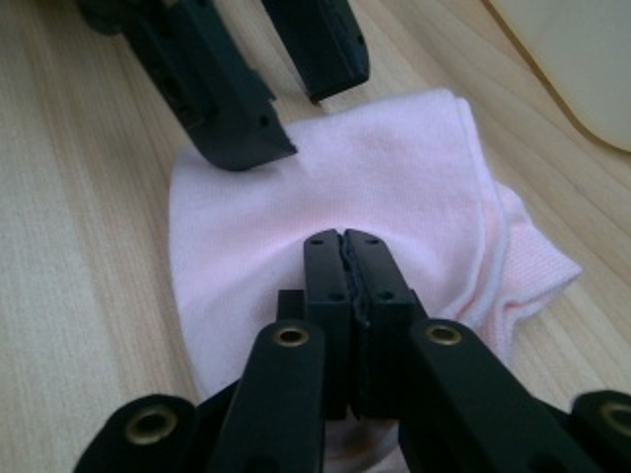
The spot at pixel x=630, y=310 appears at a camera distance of 129 mm.
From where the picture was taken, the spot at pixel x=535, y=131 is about 155 mm away.
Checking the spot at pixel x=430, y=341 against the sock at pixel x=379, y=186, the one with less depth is the spot at pixel x=430, y=341.
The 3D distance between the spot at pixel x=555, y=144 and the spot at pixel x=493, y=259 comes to 83 mm.
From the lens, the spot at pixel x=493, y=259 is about 96 mm away.
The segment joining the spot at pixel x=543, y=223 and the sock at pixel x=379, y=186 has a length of 68 mm.
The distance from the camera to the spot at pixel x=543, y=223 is 138 mm.
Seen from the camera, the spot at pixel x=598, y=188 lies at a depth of 148 mm.
